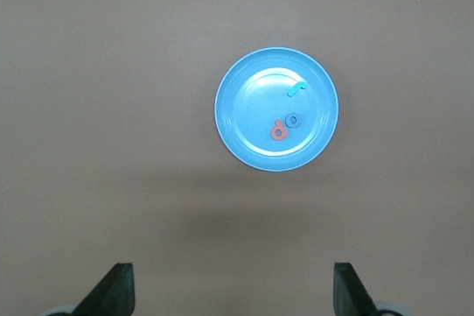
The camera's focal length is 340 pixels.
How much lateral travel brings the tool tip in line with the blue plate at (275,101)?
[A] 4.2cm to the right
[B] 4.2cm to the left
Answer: [A]
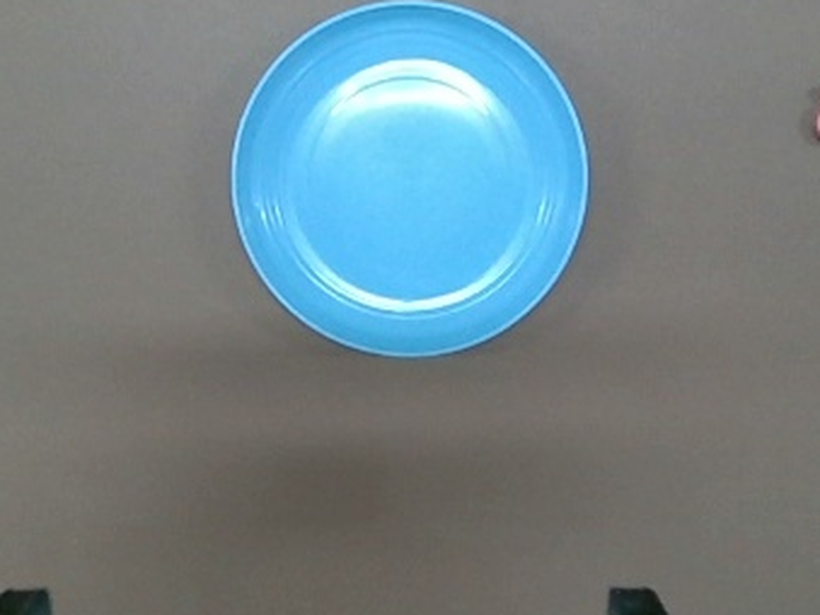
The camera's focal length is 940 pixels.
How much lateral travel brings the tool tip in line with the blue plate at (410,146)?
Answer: 2.0cm to the right
